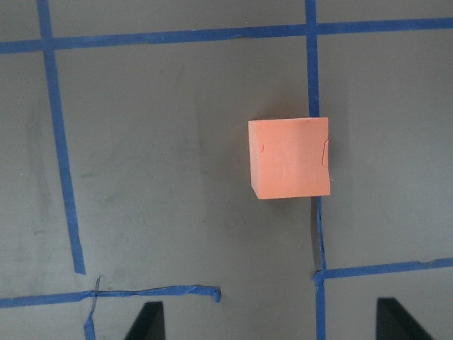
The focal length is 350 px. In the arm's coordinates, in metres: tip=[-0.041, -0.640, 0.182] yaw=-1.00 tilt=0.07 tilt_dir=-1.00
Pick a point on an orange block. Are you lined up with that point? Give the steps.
Orange block: at (289, 148)
Where the gripper would land: (242, 221)
Offset right in the image ≈ 0.035 m
Offset up in the image ≈ 0.071 m
Image right, in the arm's axes = (cos(yaw), sin(yaw)) = (cos(-1.00), sin(-1.00)) = (0.540, -0.841)
Image up, in the arm's axes = (-sin(yaw), cos(yaw)) = (0.841, 0.540)
Move = offset right × image right + offset up × image up = 0.035 × (0.540, -0.841) + 0.071 × (0.841, 0.540) = (0.079, 0.009) m
Target = tip + move = (-0.041, -0.640) + (0.079, 0.009) = (0.038, -0.631) m
Distance to move = √(0.079² + 0.009²) = 0.080 m
Lined up (within 0.02 m)? 0.080 ≥ 0.02, so no
